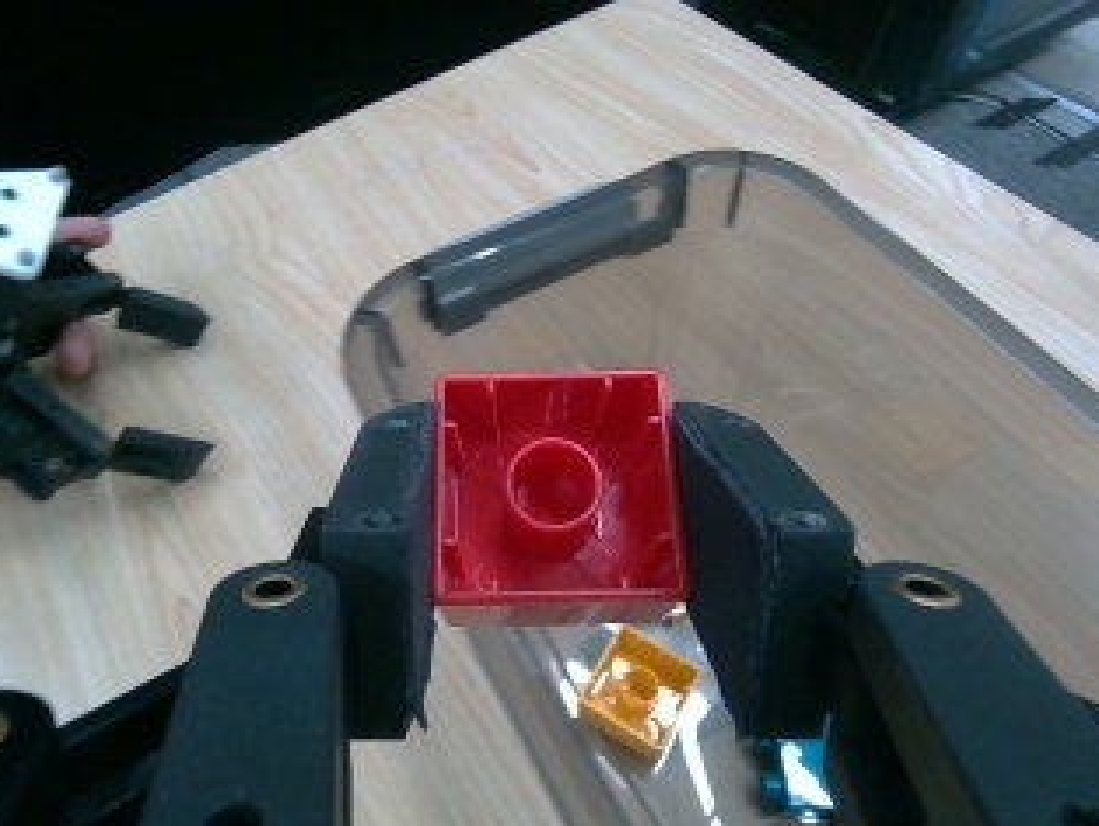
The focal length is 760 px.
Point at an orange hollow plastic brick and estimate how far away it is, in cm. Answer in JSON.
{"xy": [645, 677], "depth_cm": 26.6}
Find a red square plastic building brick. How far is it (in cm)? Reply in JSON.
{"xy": [558, 498], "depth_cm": 10.8}
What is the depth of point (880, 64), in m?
1.32
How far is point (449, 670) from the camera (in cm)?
29.0
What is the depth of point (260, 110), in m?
0.66
